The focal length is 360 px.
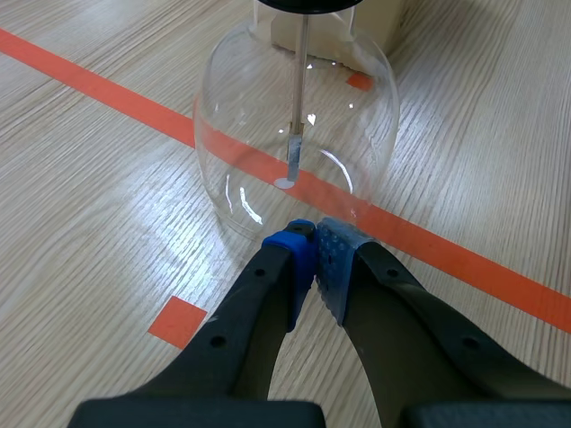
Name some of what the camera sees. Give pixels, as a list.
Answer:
- thin metal stick [300, 71]

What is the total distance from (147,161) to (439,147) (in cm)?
18.6

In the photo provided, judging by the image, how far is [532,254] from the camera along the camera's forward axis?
195 millimetres

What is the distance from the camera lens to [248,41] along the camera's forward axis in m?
0.279

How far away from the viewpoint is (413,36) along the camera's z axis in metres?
0.300

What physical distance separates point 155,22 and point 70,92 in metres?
0.095

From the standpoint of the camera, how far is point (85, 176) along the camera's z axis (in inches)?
8.00

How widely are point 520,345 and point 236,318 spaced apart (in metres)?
0.162

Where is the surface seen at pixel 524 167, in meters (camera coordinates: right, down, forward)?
(0.157, -0.030, 0.229)

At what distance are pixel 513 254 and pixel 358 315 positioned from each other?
0.142 m

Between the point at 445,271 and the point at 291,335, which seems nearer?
the point at 291,335

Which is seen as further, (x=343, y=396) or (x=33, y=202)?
(x=33, y=202)

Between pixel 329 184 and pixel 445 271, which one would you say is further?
pixel 329 184

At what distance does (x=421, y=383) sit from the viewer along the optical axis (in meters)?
0.071

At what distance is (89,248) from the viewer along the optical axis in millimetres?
180

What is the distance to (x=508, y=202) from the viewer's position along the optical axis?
21.3cm

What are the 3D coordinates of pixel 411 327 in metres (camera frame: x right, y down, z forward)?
(0.027, 0.024, 0.074)

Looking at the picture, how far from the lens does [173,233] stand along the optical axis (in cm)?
18.8
